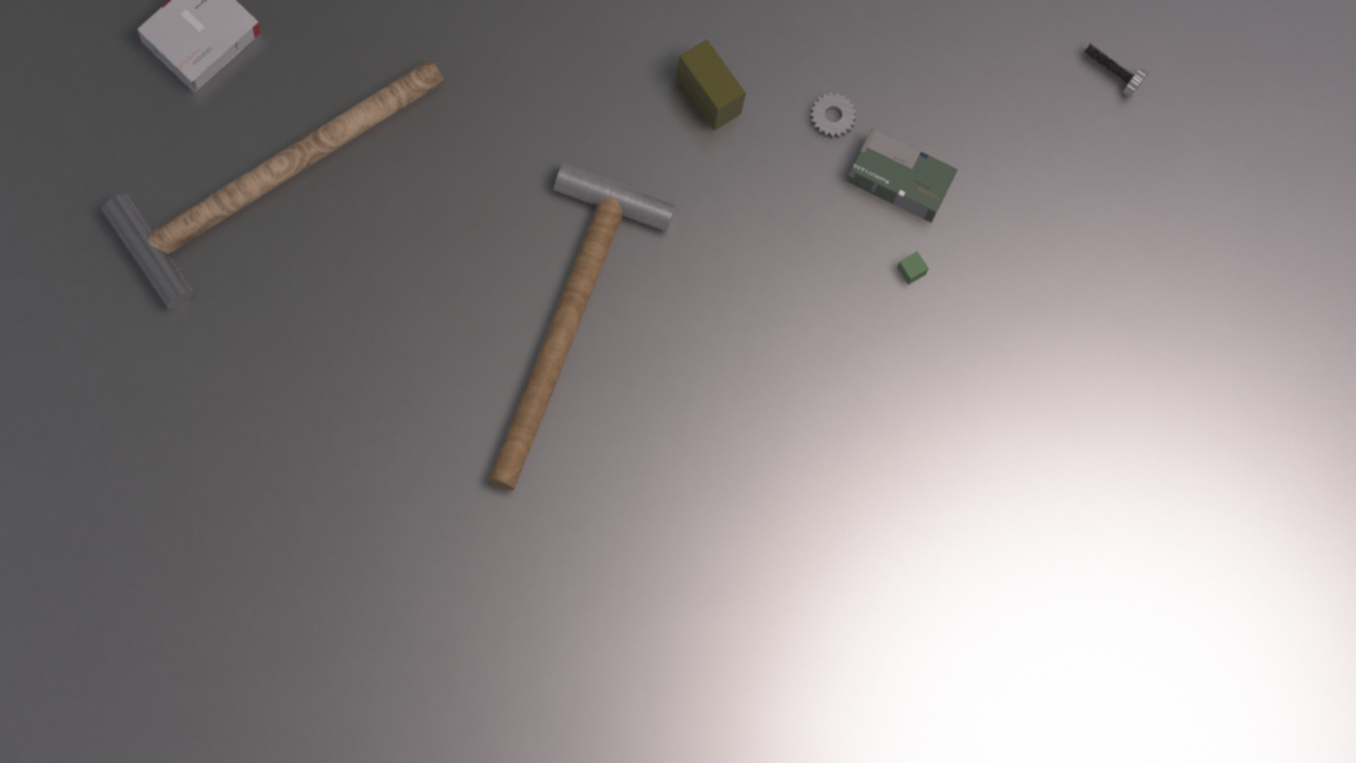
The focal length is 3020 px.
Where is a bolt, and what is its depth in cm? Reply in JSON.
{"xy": [1117, 70], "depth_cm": 280.7}
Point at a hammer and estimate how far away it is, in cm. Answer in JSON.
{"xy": [254, 184], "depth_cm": 272.6}
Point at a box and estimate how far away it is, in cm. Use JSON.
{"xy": [710, 84], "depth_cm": 274.0}
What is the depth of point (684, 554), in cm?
268.5
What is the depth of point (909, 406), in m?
2.732
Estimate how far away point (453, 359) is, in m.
2.720
